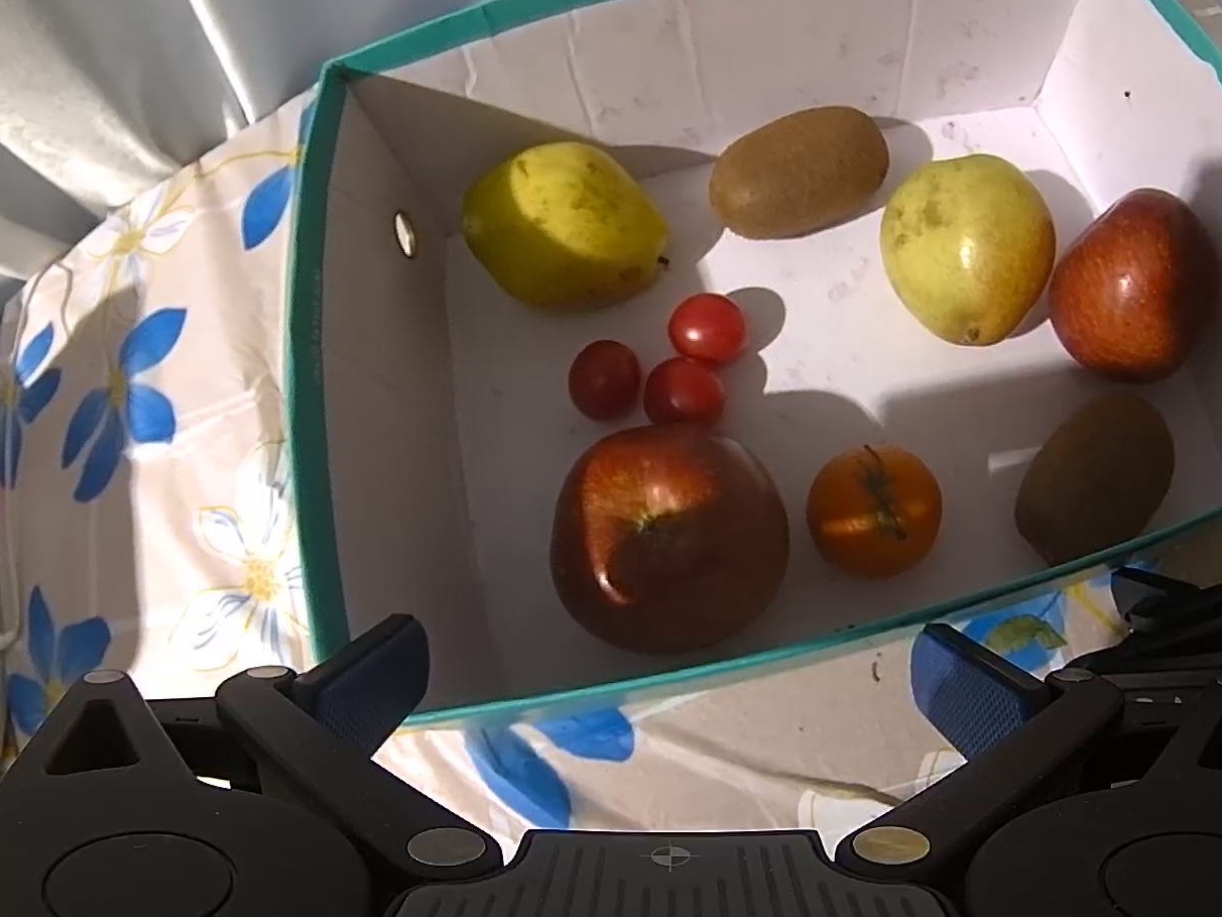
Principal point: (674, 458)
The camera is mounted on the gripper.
(1) Compute the position of the kiwi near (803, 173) relative to the camera in centimetres. Axis convention: x right, y down, z forward.
Solution: (4.9, -9.8, 25.6)
(2) Give the 3D coordinates of the yellow pear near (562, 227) relative to the camera origin, in centimetres, with the axis convention x right, y down, z forward.
Solution: (-3.5, -7.2, 24.2)
(3) Find the red apple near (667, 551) in the camera frame (x right, y down, z forward) and report its coordinates in centimetres.
Solution: (0.0, 2.7, 19.5)
